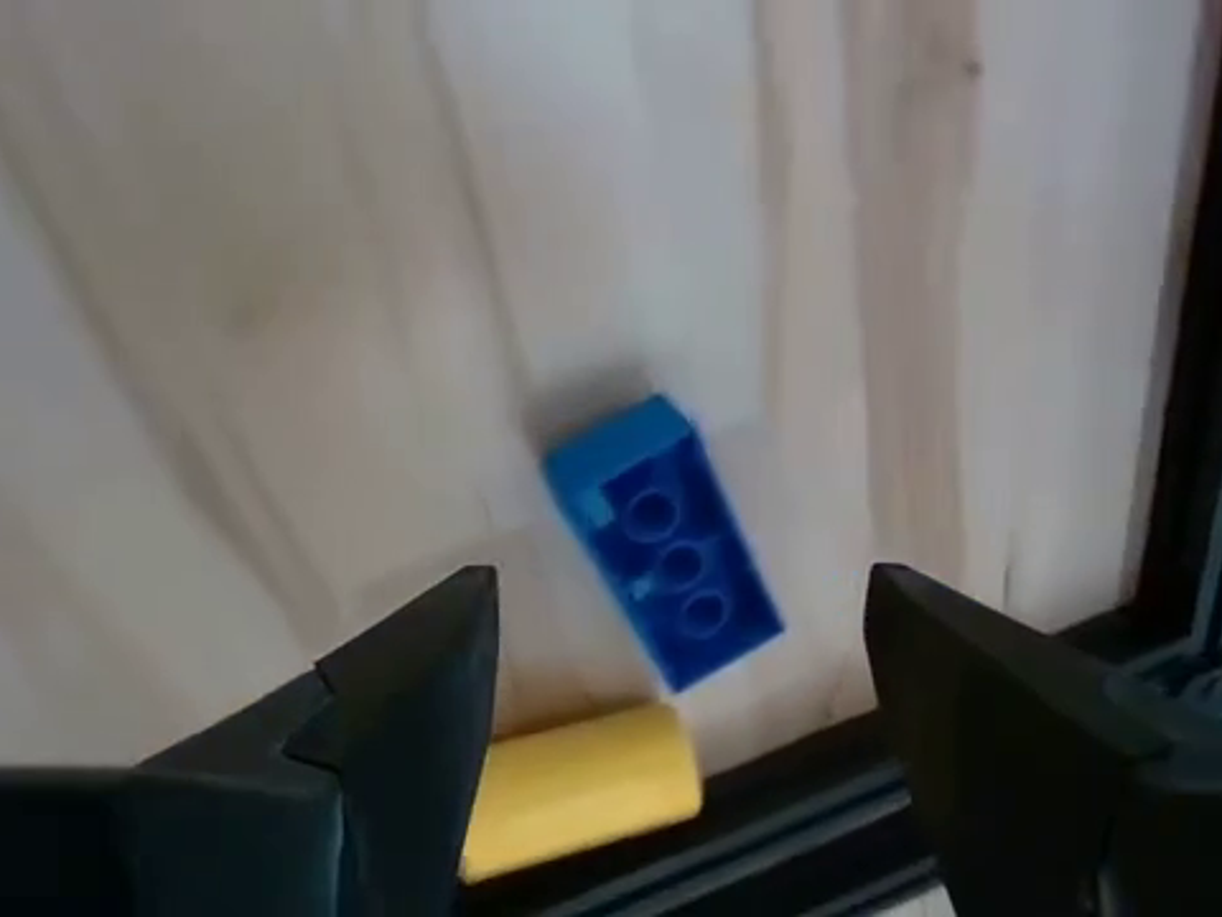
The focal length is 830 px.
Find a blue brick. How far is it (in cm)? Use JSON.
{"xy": [665, 541], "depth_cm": 18.0}
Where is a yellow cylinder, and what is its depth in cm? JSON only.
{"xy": [576, 775], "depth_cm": 20.1}
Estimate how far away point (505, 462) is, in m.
0.181
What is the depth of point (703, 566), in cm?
18.6
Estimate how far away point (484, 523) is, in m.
0.187
